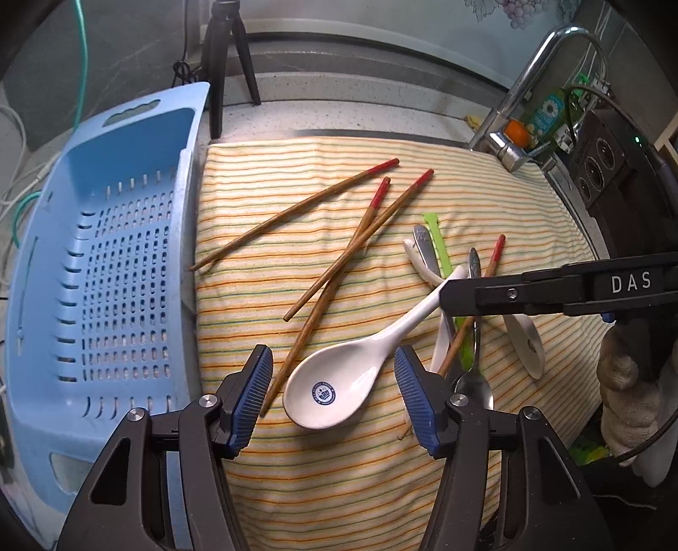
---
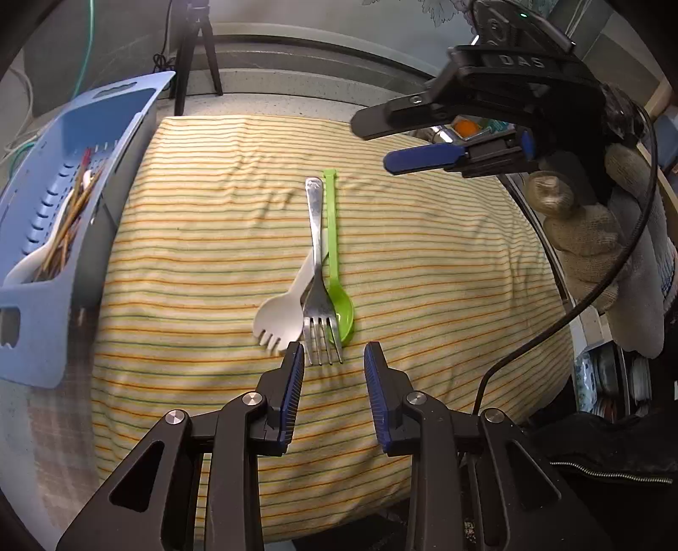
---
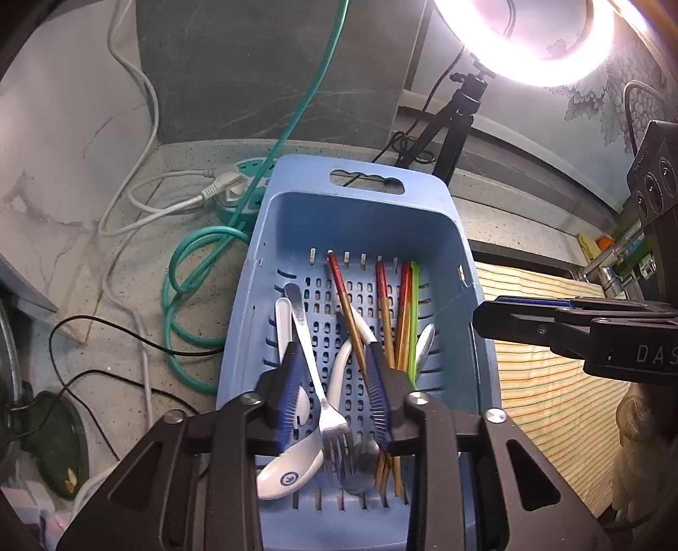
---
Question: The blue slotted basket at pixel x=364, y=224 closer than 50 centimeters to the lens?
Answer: Yes

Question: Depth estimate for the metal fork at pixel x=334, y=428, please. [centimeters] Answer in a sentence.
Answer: The camera sees the metal fork at pixel x=334, y=428 at a depth of 16.9 centimeters.

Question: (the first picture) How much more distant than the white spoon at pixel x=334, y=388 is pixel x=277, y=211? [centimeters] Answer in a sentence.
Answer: The extra depth of pixel x=277, y=211 over the white spoon at pixel x=334, y=388 is 5.4 centimeters.

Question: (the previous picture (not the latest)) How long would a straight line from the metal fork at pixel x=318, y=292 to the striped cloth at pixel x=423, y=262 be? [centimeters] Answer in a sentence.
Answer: In the real scene, the metal fork at pixel x=318, y=292 and the striped cloth at pixel x=423, y=262 are separated by 10.4 centimeters, point to point.

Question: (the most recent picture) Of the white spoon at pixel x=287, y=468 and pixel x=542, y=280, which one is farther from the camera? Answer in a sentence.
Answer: Of pixel x=542, y=280 and the white spoon at pixel x=287, y=468, the more remote from the camera is pixel x=542, y=280.

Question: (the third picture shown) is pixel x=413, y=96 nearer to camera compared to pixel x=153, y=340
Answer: No

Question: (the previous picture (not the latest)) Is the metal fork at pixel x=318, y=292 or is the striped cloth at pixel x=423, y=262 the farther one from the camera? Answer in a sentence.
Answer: Measured from the camera, the farther of the metal fork at pixel x=318, y=292 and the striped cloth at pixel x=423, y=262 is the striped cloth.

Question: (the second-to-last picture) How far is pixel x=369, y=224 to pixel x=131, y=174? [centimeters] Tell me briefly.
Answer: Straight-line distance, pixel x=369, y=224 to pixel x=131, y=174: 23.8 centimeters.

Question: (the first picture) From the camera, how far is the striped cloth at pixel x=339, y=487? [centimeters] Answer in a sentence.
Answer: The striped cloth at pixel x=339, y=487 lies at roughly 12.2 centimeters from the camera.

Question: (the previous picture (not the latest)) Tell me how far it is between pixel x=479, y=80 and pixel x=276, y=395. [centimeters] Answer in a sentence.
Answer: The vector from pixel x=479, y=80 to pixel x=276, y=395 has a length of 14.5 centimeters.

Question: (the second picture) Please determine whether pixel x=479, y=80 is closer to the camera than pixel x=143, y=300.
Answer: Yes

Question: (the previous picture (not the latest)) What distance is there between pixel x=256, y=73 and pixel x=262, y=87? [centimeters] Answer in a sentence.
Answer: Measured in 3D, the distance from pixel x=256, y=73 to pixel x=262, y=87 is 3.3 centimeters.

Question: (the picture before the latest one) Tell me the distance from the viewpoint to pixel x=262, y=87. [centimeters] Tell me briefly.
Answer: Pixel x=262, y=87 lies at roughly 35.3 centimeters from the camera.

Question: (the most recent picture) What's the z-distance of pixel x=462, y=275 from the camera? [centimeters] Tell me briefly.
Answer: The range from the camera to pixel x=462, y=275 is 20.2 centimeters.

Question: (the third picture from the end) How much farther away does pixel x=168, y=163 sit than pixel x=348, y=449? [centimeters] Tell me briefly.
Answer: Relative to pixel x=348, y=449, pixel x=168, y=163 is further back by 8.0 centimeters.

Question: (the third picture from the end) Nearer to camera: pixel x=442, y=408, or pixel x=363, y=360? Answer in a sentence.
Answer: Between pixel x=442, y=408 and pixel x=363, y=360, the one more in the foreground is pixel x=442, y=408.

